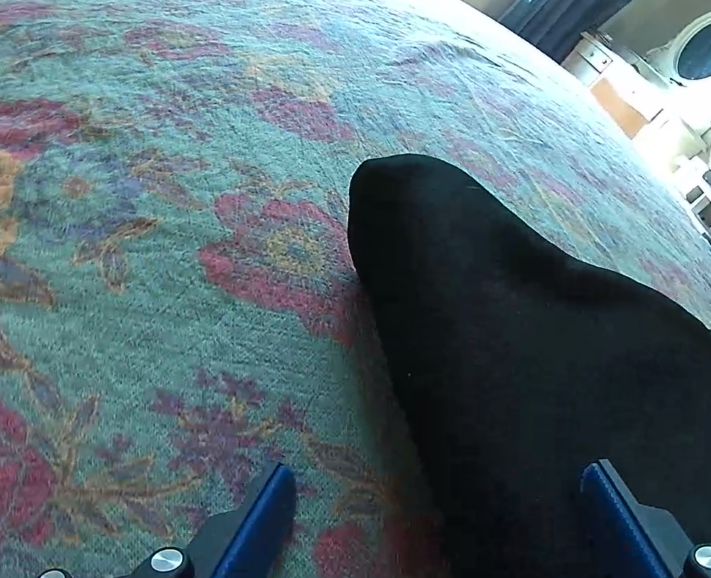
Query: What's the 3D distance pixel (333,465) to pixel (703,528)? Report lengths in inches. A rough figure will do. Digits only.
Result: 6
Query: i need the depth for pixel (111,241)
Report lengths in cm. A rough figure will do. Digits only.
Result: 14
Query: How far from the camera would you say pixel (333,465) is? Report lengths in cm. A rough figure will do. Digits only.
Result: 12
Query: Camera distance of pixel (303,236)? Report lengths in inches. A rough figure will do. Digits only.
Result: 7
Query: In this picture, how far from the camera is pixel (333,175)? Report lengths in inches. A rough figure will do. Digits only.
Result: 9
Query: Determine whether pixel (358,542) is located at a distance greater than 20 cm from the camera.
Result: no
